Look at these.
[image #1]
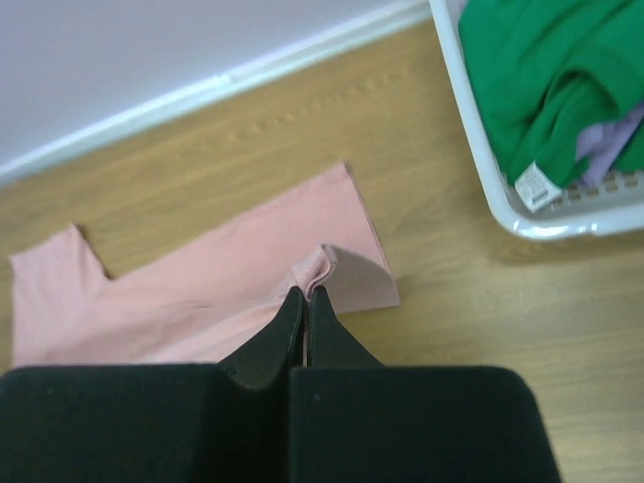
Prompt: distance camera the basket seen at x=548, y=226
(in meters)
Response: approximately 0.291 m

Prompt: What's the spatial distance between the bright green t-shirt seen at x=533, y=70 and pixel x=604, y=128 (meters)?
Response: approximately 0.080 m

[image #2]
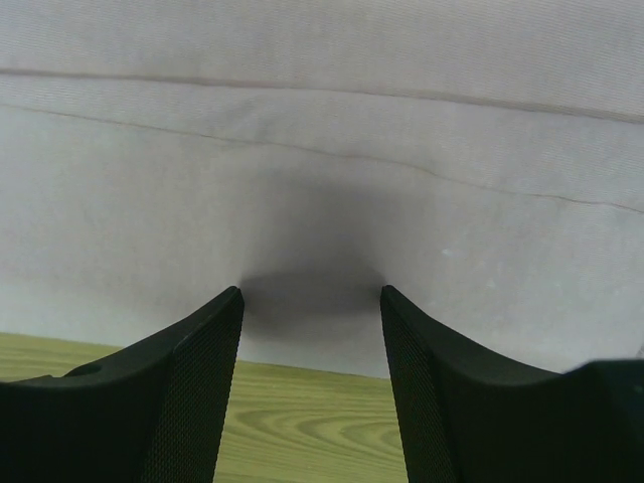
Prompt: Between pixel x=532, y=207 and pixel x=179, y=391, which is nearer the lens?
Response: pixel x=179, y=391

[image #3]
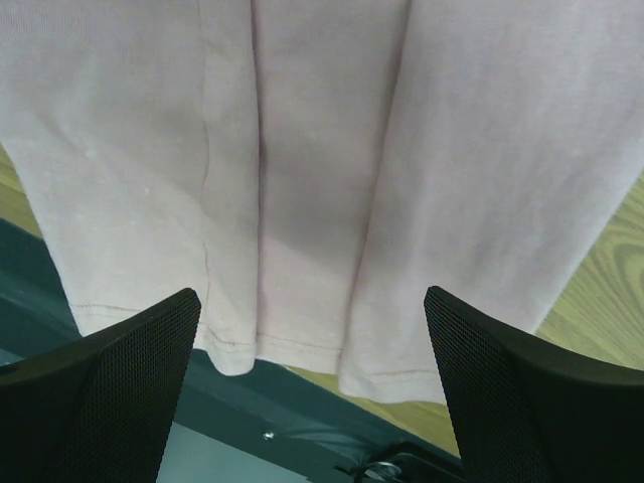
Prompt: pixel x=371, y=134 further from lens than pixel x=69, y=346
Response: yes

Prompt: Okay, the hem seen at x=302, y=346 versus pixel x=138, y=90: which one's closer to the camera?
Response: pixel x=138, y=90

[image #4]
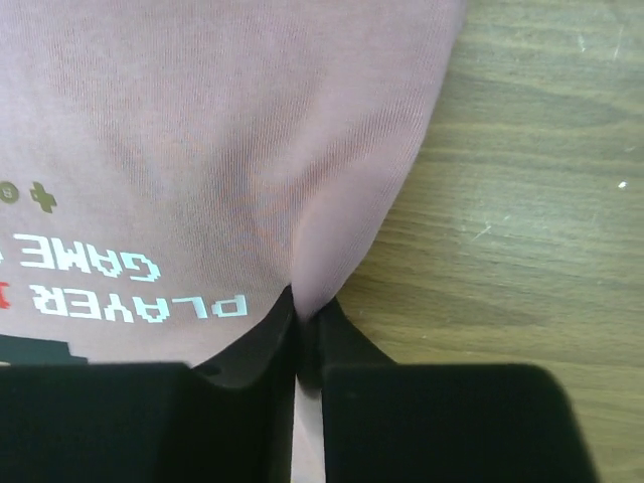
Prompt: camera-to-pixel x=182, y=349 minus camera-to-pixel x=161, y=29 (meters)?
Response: approximately 0.048 m

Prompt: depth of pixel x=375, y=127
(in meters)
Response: approximately 0.117 m

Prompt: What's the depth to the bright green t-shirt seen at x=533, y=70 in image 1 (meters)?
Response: approximately 0.298 m

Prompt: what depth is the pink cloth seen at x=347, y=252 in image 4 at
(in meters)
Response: approximately 0.129 m

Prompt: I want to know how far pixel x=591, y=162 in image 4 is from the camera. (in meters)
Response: approximately 0.117 m

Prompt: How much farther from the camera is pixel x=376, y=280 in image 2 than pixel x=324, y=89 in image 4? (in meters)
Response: 0.039 m

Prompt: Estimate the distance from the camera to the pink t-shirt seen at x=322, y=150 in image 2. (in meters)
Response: approximately 0.134 m

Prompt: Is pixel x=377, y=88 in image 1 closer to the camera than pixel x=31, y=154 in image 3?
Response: no

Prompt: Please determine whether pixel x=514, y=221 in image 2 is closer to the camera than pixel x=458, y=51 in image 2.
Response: no

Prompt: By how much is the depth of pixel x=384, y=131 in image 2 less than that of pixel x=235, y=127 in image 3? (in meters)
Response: 0.026 m

